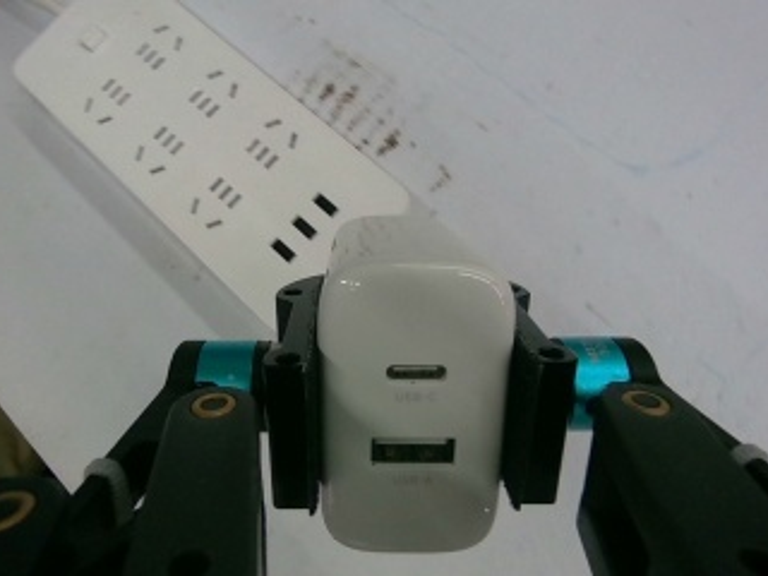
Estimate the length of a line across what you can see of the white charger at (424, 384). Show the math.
Physical span: about 2.9 cm
Opposite edges: (322, 384), (505, 384)
Span in the image = 505 - 322 = 183 px
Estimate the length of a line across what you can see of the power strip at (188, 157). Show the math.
Physical span: about 8.6 cm
Opposite edges: (144, 204), (267, 77)
Span in the image = sqrt((267 - 144)^2 + (204 - 77)^2) = 177 px
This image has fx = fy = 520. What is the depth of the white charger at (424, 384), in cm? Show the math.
Distance = focal length * physical span / span in the image = 520 * 2.9 / 183 = 8.2 cm
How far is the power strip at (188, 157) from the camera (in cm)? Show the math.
Distance = focal length * physical span / span in the image = 520 * 8.6 / 177 = 25.3 cm
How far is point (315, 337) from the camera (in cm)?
8.5
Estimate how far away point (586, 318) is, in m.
0.24
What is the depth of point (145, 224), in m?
0.28
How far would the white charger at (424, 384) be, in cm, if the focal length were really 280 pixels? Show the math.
Distance = focal length * physical span / span in the image = 280 * 2.9 / 183 = 4.4 cm
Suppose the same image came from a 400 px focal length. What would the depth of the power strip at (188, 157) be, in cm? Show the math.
Distance = focal length * physical span / span in the image = 400 * 8.6 / 177 = 19.4 cm
